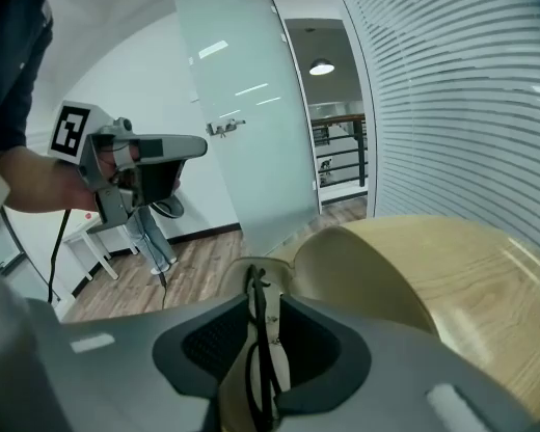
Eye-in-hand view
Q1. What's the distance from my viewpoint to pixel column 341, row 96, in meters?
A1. 2.029 meters, roughly.

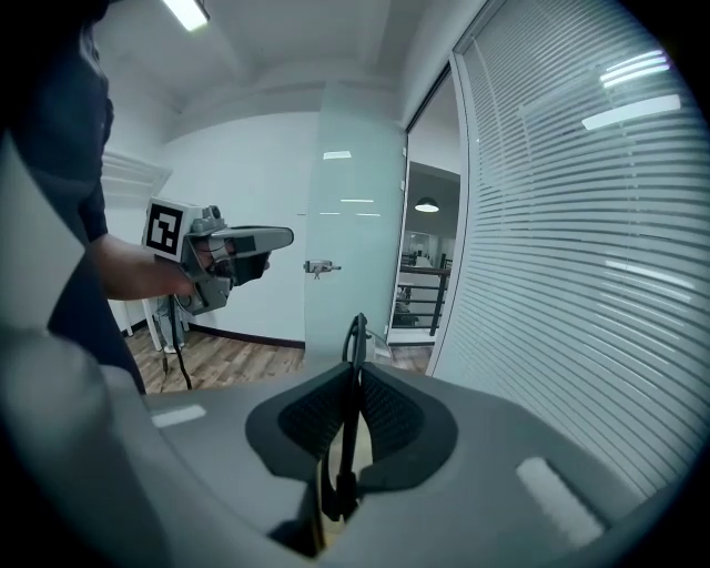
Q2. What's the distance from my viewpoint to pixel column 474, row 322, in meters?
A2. 0.534 meters, roughly.

